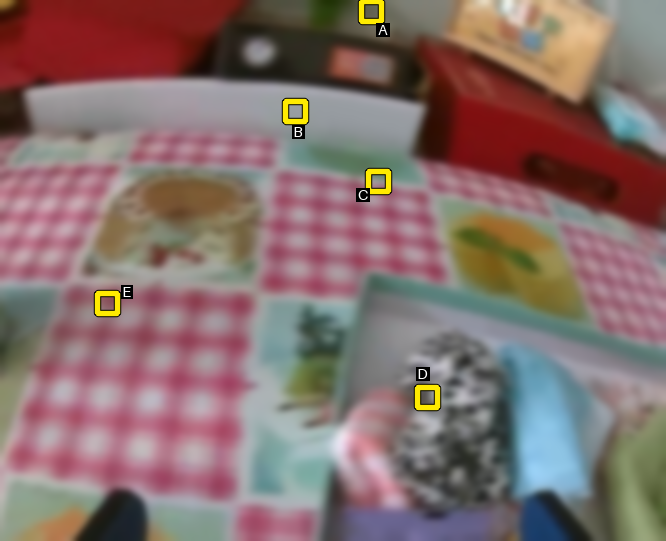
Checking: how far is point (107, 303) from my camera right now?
About 0.247 m.
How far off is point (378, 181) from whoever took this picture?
About 0.361 m.
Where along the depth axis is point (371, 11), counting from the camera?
About 0.612 m.
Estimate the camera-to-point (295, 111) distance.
About 0.412 m.
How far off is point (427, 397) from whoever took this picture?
About 0.189 m.
